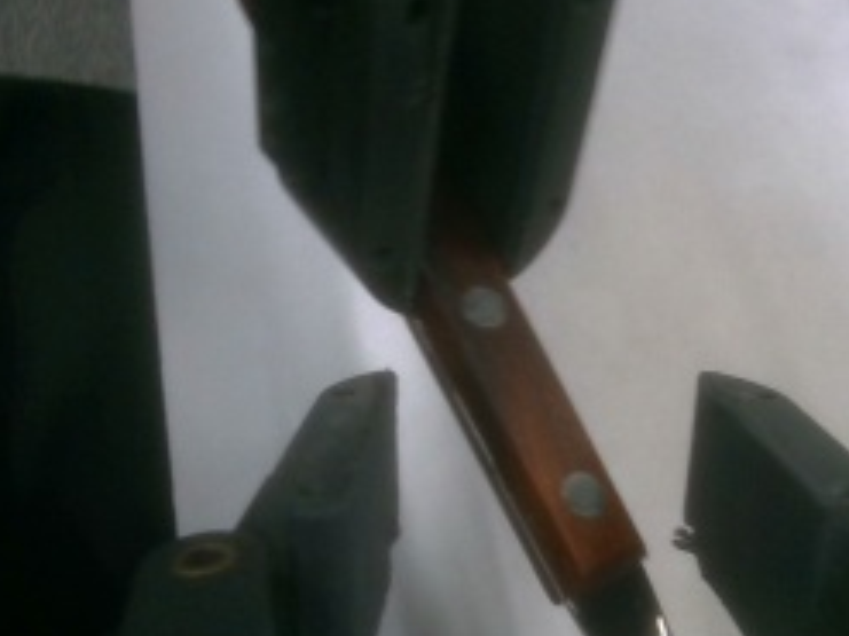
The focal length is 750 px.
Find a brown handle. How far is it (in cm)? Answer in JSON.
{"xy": [469, 324], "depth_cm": 8.6}
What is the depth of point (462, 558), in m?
0.13
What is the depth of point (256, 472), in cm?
13.0
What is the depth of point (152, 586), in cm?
6.1
